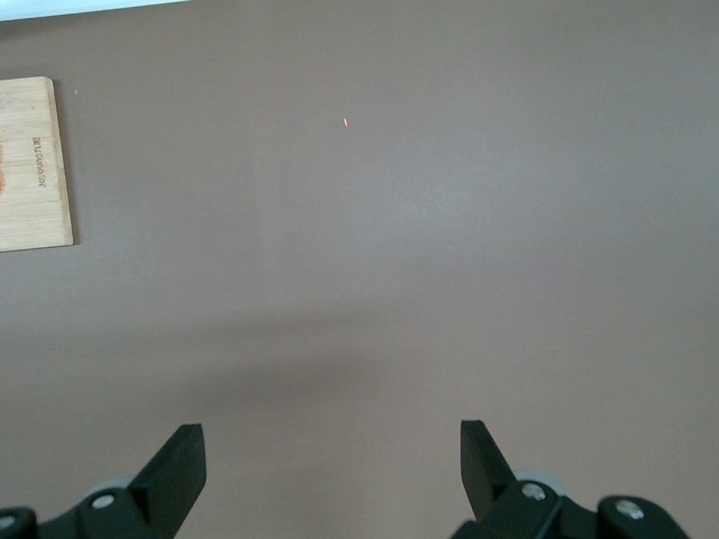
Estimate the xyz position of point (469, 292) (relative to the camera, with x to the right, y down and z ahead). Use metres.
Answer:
(0.152, 0.030, 0.618)

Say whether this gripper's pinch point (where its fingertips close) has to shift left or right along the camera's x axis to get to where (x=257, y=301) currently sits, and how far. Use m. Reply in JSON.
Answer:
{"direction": "left", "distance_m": 0.140}

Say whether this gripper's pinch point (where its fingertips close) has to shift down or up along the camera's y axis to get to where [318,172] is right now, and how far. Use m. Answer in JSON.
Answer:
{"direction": "up", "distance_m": 0.199}

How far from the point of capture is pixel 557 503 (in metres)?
0.100

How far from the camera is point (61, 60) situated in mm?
614

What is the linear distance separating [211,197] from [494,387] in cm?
49.0

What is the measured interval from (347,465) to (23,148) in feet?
2.123

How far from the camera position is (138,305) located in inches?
24.88

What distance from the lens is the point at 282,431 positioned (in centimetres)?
63.7

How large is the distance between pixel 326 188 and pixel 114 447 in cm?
50.0

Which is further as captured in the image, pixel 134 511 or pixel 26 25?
pixel 26 25

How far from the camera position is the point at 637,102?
59.6 cm

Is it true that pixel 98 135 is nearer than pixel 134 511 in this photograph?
No

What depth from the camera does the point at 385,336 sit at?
625 millimetres

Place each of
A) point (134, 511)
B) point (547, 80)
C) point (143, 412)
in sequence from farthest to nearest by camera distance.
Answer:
point (143, 412)
point (547, 80)
point (134, 511)

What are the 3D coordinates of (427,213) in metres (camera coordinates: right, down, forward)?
(0.092, -0.081, 0.614)

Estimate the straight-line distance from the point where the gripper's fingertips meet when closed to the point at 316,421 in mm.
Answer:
501

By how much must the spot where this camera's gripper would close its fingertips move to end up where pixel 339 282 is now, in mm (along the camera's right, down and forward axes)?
(-21, -44, 459)

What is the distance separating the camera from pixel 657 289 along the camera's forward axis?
0.611 metres

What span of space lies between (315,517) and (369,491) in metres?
0.090

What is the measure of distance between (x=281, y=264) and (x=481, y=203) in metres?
0.296

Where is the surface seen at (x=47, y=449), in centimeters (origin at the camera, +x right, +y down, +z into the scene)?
(-47.4, 26.9, 64.8)

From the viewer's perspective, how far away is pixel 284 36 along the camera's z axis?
0.604 metres

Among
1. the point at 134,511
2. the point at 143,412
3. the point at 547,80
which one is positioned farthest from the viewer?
the point at 143,412

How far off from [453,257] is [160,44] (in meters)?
0.513

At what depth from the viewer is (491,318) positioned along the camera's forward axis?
62.0 centimetres

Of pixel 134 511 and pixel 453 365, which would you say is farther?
pixel 453 365
